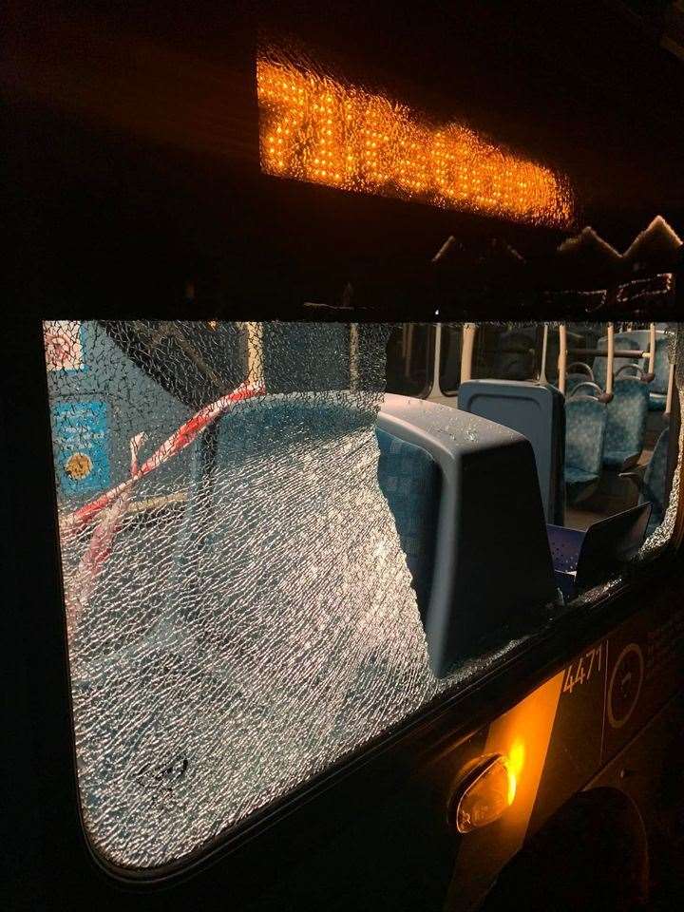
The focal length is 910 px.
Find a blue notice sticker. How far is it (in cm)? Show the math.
Position in the image: (81, 446)
Edges: (78, 402), (84, 492)
Span in the image = √((84 - 78)² + (492 - 402)²) = 90 px
Real span ≈ 27.0 cm
Distance = focal length · real span / span in the image = 910 · 27.0 / 90 = 273.0 cm
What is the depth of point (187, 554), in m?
3.173
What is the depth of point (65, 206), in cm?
244.3
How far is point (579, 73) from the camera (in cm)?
401.2
